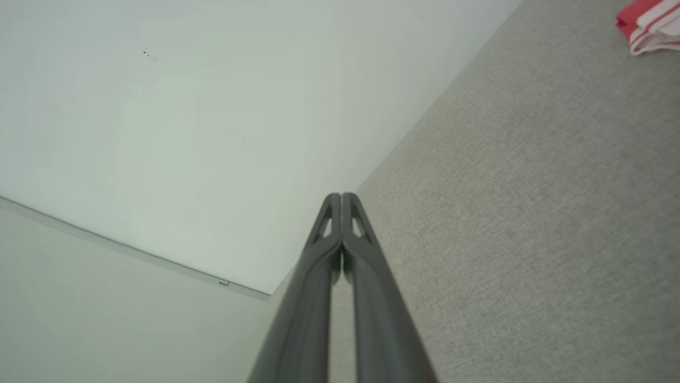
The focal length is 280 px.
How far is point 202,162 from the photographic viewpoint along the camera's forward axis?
745 mm

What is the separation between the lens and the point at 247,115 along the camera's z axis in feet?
2.146

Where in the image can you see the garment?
(660, 15)

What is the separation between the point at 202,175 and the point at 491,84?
2.403ft

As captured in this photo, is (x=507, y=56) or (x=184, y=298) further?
(x=184, y=298)

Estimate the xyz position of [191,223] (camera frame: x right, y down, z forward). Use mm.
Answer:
(-481, 101, 891)

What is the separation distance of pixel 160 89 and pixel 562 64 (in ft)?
2.435

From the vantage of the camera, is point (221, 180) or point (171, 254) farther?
point (171, 254)

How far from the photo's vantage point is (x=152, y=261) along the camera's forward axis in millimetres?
1043

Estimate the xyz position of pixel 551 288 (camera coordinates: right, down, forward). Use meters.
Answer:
(0.129, 0.059, 0.166)

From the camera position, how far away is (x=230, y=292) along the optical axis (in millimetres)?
1138

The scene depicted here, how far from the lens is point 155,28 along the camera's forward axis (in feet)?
1.807

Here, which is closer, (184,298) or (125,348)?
(125,348)

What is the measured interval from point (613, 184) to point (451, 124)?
0.637ft

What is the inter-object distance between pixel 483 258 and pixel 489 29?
504mm

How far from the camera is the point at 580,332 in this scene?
14.6 cm

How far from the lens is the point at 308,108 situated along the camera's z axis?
63.4 centimetres

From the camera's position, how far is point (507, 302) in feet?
0.605
